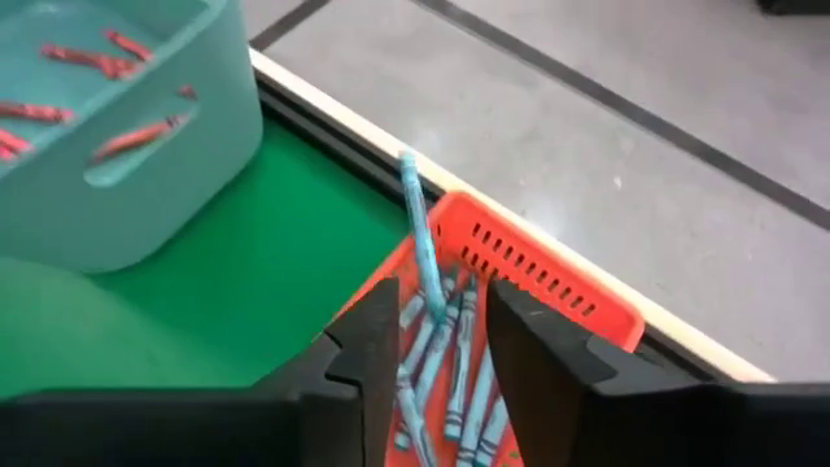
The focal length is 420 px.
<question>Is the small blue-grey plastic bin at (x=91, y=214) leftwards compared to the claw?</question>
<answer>Yes.</answer>
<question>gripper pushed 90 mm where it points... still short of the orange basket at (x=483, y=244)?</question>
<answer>Yes.</answer>
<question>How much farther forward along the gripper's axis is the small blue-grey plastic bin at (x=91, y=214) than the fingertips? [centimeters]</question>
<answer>8.8</answer>
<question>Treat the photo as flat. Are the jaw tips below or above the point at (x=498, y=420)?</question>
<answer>Above.</answer>
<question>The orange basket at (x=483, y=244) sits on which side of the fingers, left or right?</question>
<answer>right</answer>
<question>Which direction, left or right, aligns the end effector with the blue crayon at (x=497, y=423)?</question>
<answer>right</answer>
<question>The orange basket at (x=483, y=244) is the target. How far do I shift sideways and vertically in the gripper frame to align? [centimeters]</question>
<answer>right: 2.9, then down: 3.3</answer>
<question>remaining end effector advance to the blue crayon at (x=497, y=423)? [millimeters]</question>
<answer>71</answer>
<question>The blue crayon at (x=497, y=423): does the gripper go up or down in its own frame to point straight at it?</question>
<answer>down</answer>
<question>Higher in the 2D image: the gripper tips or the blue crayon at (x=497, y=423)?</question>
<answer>The gripper tips.</answer>
